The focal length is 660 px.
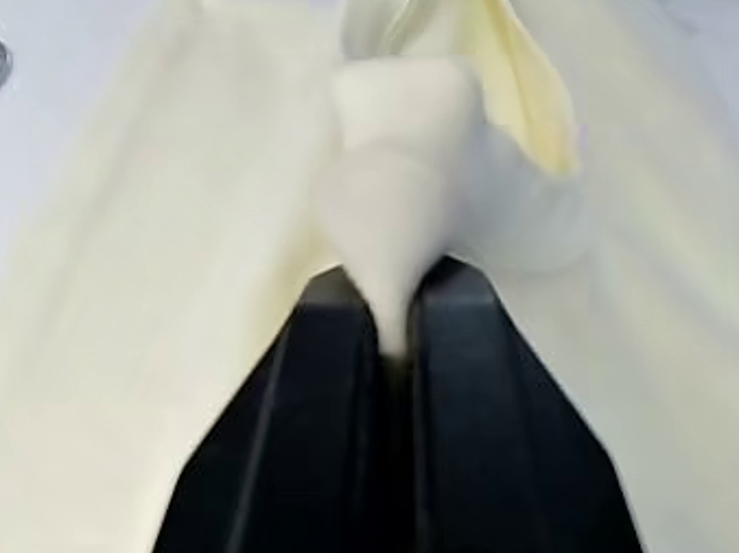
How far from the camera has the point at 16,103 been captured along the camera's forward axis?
0.294 m

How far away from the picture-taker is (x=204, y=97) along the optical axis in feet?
0.948

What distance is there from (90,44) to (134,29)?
0.021 m

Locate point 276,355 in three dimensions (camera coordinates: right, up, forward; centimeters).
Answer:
(-0.9, -0.8, 7.0)

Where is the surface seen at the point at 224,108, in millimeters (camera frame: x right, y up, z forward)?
(-59, 70, 283)

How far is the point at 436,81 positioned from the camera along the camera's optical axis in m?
0.096

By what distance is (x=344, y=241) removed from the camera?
0.268 ft

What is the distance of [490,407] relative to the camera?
0.204 ft

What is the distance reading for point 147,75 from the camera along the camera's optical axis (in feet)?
0.990

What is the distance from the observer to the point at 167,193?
0.832 ft

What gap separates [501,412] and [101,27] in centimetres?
32.9

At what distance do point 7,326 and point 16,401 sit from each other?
2.8 centimetres

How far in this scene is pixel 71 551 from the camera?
0.176 m

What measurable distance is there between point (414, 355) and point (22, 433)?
16.9cm

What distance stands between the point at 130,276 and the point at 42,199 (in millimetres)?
58

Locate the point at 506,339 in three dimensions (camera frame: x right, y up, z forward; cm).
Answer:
(1.4, -0.7, 6.7)

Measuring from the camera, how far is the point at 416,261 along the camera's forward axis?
7.8 centimetres
